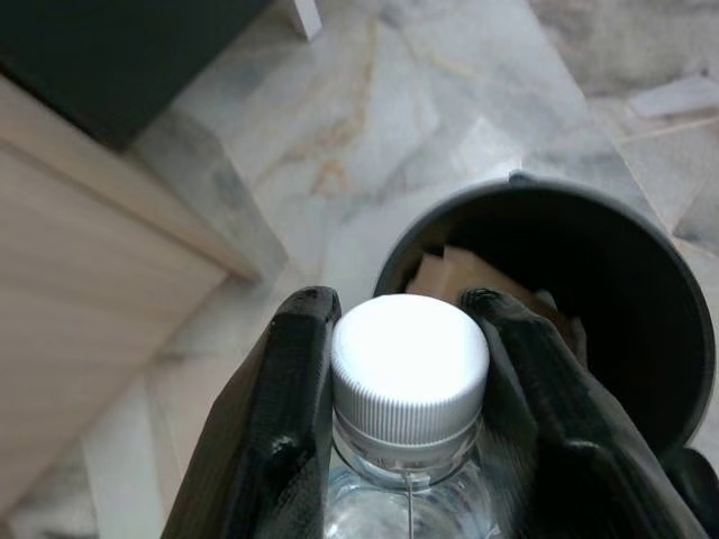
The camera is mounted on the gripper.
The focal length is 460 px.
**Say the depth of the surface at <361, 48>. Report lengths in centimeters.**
Judging by eye, the surface at <361, 48> is 85.6 cm from the camera.

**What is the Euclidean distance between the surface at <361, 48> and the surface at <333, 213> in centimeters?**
Taking depth into account, the surface at <361, 48> and the surface at <333, 213> are 33.2 cm apart.

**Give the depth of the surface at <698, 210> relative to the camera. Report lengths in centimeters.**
The distance from the camera to the surface at <698, 210> is 69.5 cm.

